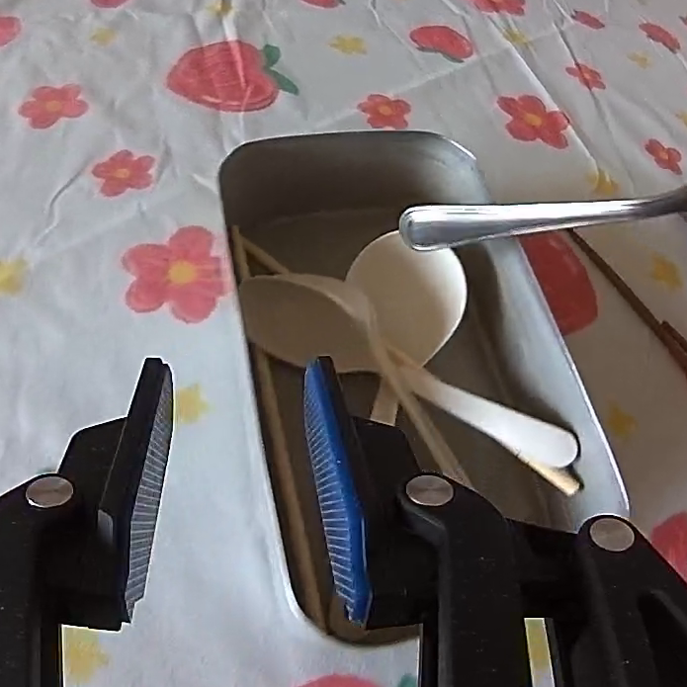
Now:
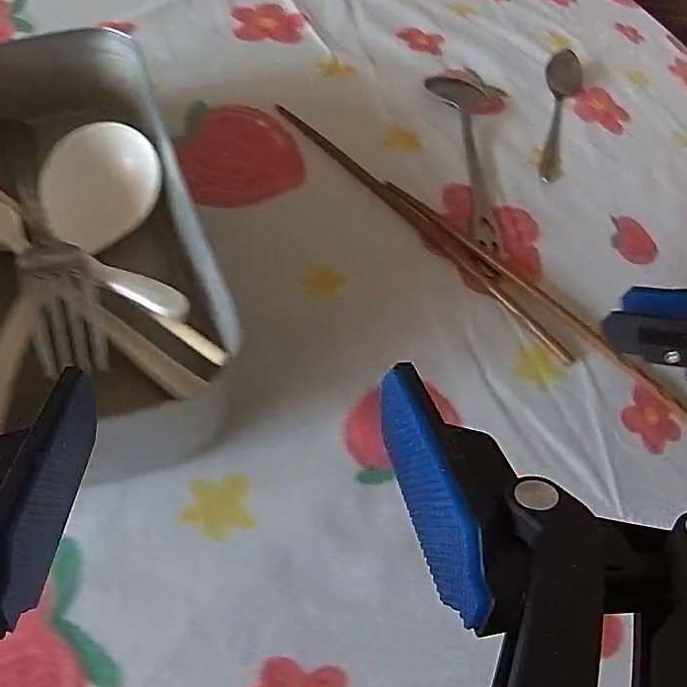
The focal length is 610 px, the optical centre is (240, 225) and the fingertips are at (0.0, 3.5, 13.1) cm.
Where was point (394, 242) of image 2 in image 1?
[669, 384]
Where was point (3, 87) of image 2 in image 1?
[316, 179]
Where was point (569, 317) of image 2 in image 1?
out of view
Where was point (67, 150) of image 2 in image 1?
[373, 254]
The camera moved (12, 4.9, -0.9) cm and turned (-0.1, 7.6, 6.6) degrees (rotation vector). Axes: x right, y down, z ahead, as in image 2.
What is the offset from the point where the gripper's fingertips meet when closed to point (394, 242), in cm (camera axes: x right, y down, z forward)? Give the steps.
In image 1: (669, 384)
Lens distortion: too large to triangulate
Depth ≈ 28.5 cm
Right of the camera ≈ 7.4 cm
Down from the camera ≈ 0.8 cm
Offset = (right, down, depth) − fingertips = (7.4, 0.8, 28.5) − (0.0, 3.5, 13.1) = (7.4, -2.7, 15.4) cm
Would closing now pinch that exact spot? no
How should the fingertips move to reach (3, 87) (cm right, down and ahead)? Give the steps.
In image 1: (316, 179)
Lens distortion: too large to triangulate
Depth ≈ 30.2 cm
Right of the camera ≈ -12.6 cm
Down from the camera ≈ -7.4 cm
Offset = (right, down, depth) − fingertips = (-12.6, -7.4, 30.2) − (0.0, 3.5, 13.1) = (-12.6, -10.9, 17.1) cm
Would closing now pinch that exact spot? no
